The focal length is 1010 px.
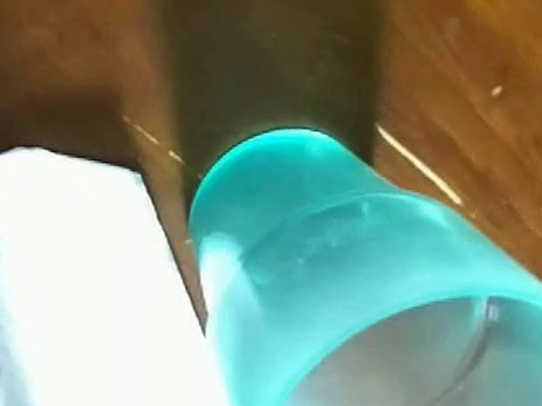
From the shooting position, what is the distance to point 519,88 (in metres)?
0.37

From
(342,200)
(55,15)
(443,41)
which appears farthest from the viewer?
(443,41)

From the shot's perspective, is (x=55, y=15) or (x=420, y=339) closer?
(x=420, y=339)

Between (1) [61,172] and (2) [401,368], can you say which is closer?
(2) [401,368]

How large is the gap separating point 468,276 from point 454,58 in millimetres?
140

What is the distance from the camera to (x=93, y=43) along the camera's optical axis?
0.32m

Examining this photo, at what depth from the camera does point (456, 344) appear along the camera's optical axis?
11.16 inches

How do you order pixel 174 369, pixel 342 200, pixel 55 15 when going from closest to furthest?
pixel 342 200 → pixel 55 15 → pixel 174 369

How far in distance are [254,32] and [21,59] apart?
0.08 metres

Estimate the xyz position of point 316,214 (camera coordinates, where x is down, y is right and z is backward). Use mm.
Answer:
(3, 11, -276)

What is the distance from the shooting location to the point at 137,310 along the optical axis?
0.36 metres

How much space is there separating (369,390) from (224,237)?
61 millimetres

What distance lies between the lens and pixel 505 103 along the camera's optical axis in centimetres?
37.1

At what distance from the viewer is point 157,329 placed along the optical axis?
1.217ft

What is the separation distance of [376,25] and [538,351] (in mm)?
130

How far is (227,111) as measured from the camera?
0.34 meters

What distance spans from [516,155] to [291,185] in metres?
0.11

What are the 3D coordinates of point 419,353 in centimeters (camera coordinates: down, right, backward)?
(4.1, 3.9, -28.4)

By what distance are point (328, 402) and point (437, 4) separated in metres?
0.14

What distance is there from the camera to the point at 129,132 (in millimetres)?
337

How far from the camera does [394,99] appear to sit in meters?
0.36

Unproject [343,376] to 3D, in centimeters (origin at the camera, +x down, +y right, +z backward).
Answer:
(4.9, 2.0, -28.5)

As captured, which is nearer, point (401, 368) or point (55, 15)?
point (401, 368)
